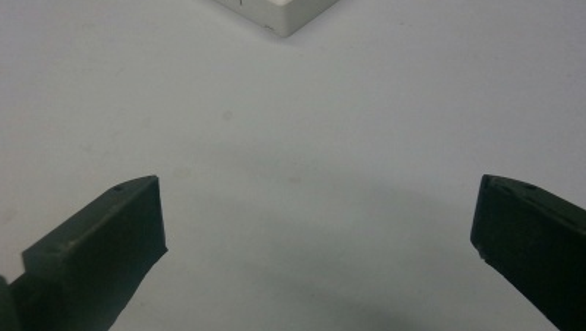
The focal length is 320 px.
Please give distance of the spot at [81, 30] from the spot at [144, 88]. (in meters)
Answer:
That's roughly 0.097 m.
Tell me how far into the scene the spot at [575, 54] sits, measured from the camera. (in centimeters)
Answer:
The camera is 19.1 cm from the spot at [575, 54].
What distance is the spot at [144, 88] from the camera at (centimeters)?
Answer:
Around 20.0 cm.
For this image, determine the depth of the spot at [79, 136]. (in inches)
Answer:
Close to 7.2 in.
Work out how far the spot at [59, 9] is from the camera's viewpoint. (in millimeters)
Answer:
Estimated at 257 mm.
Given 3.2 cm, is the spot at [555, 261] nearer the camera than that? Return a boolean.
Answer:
False
